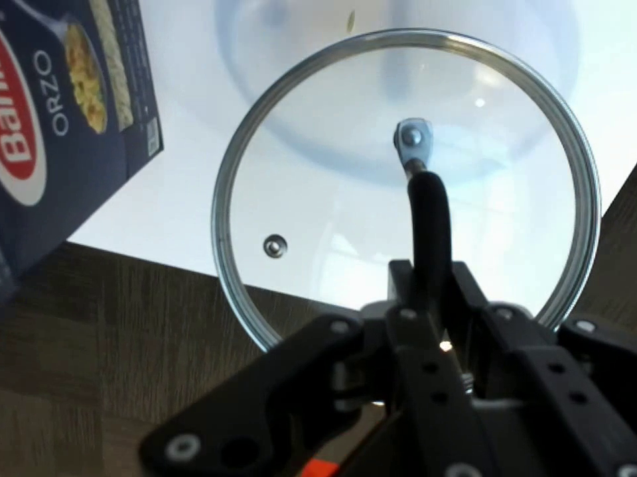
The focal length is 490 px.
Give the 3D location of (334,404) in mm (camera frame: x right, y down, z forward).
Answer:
(4, 42, 122)

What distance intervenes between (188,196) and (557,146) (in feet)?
0.666

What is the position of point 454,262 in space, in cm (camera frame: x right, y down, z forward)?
(4.6, 0.8, 16.2)

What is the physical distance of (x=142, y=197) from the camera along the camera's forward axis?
11.37 inches

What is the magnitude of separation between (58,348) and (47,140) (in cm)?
133.8

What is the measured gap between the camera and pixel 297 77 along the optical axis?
0.647 ft

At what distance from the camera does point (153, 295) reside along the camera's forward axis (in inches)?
46.68

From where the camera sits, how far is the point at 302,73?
19.6 centimetres

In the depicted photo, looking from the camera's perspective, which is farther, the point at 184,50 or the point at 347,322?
the point at 184,50

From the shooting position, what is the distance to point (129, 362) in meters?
1.319

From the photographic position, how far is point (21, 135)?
16.1 cm

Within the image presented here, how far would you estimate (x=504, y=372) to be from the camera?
0.355 feet

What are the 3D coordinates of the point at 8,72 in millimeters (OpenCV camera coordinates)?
(-95, -51, 154)

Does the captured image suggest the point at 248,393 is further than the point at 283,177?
No

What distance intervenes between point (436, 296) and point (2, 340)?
4.905 feet

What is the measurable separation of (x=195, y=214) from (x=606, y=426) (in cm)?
24.9

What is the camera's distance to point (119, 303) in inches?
47.72

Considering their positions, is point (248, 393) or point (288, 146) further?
point (288, 146)

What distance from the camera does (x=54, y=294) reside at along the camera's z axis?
1.223 m

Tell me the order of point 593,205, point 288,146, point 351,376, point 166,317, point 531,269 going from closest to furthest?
point 351,376 → point 593,205 → point 288,146 → point 531,269 → point 166,317

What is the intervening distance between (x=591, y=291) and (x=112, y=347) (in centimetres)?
118.0

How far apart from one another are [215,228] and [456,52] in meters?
0.125

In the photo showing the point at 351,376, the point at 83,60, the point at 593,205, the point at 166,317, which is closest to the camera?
the point at 351,376
